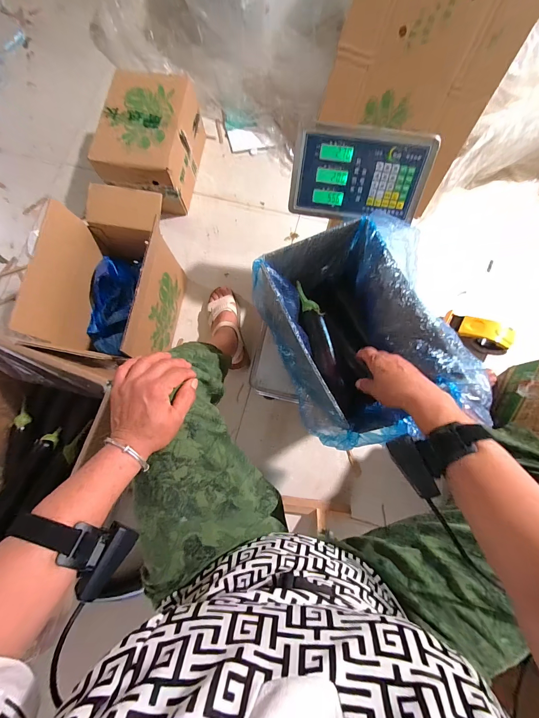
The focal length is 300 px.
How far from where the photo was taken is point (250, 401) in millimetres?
872

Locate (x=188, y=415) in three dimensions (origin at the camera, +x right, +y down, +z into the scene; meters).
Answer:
(-0.108, 0.075, 0.401)

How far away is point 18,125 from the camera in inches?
46.85

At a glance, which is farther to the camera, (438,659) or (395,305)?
(395,305)

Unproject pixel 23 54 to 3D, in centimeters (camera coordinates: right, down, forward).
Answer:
(-101.0, -125.0, 124.1)

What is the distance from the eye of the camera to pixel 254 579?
328 mm

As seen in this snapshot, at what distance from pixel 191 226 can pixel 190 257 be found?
0.355 ft

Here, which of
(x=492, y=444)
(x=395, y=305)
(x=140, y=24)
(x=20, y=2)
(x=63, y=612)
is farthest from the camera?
(x=20, y=2)

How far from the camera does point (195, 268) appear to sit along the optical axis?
3.067ft

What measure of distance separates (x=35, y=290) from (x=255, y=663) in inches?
29.88

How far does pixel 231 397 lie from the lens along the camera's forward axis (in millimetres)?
869

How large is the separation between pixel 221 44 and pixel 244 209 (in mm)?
601

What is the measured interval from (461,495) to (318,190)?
21.90 inches

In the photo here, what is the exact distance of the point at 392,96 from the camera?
79.4cm

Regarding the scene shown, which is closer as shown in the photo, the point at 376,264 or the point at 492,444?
the point at 492,444

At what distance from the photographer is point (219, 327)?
31.38 inches

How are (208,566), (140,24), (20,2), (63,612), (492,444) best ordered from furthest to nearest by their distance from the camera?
(20,2) > (140,24) > (63,612) > (208,566) > (492,444)

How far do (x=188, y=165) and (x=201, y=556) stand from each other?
3.391 feet

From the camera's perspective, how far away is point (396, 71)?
76.3 centimetres

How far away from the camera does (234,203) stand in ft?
3.292

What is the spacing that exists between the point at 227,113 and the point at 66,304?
2.809ft

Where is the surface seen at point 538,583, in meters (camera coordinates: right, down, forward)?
(0.216, 0.180, 0.243)
